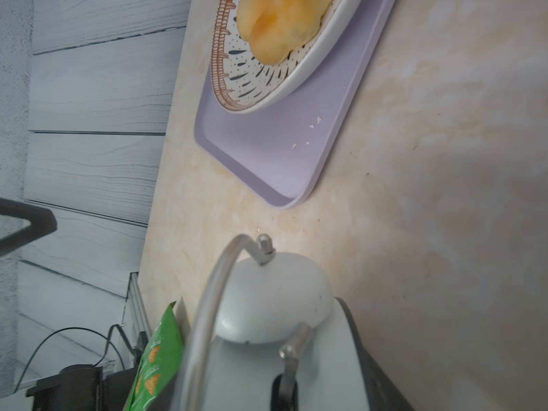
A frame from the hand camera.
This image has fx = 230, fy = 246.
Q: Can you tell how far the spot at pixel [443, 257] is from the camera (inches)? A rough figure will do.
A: about 4in
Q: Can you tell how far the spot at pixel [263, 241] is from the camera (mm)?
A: about 95mm
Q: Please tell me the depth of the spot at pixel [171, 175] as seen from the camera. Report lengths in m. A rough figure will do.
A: about 0.46m
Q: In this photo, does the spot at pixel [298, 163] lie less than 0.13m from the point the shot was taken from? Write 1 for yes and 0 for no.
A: 0
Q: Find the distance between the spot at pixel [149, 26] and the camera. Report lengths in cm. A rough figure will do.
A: about 50cm
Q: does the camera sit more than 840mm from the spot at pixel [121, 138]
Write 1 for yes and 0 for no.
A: 0
